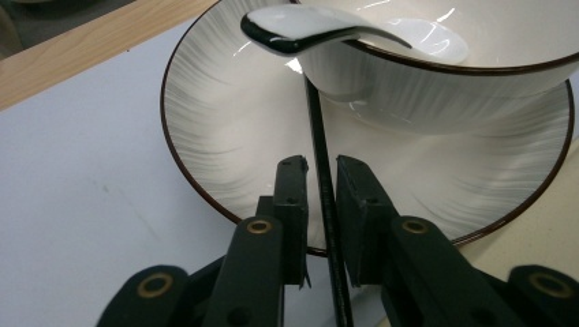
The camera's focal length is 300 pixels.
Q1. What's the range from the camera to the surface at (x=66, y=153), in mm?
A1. approximately 166 mm

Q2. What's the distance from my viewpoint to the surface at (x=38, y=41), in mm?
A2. approximately 1216 mm

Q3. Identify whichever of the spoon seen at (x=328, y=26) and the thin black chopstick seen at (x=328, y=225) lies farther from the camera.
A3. the thin black chopstick

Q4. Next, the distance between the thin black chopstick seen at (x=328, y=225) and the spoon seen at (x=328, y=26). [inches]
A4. approximately 2.2 in

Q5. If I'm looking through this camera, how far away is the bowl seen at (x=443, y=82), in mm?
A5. approximately 81 mm

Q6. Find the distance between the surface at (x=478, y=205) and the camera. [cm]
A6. approximately 11.0 cm

